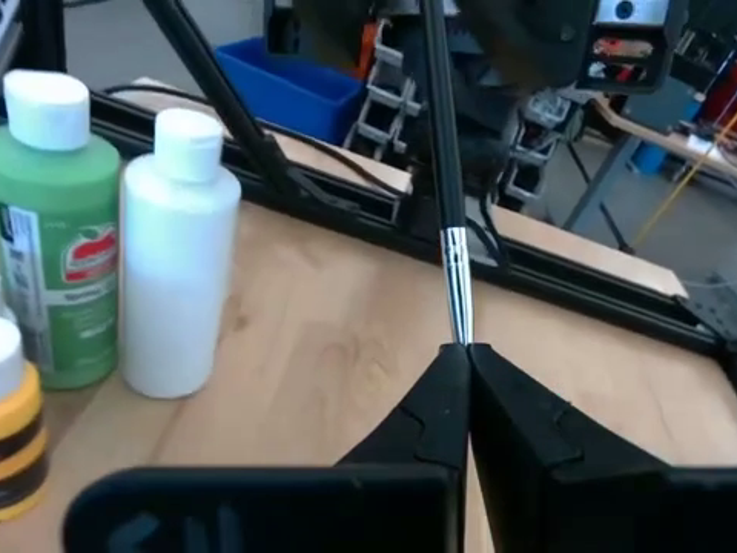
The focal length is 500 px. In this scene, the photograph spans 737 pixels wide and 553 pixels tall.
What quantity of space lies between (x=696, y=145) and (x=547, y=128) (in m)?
0.572

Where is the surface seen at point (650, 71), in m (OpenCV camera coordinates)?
(0.106, -0.078, 0.179)

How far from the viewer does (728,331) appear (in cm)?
51.6

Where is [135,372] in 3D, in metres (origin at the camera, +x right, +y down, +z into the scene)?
(-0.128, 0.053, 0.289)

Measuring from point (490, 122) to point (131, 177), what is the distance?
0.864 feet

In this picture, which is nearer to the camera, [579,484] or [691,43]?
[579,484]

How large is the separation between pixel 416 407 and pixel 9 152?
0.211m

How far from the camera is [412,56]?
0.760 ft

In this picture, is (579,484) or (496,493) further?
(496,493)

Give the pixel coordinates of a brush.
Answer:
[441,183]

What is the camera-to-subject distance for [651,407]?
42.3 centimetres

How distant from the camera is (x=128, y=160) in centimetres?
47.7

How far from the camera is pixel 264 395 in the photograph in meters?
0.323

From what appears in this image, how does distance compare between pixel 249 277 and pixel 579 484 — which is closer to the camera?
pixel 579 484

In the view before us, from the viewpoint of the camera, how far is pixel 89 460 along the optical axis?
264mm

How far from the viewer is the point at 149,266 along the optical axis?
0.241 metres

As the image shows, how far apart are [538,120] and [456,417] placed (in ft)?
6.462

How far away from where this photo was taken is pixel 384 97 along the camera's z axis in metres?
1.968
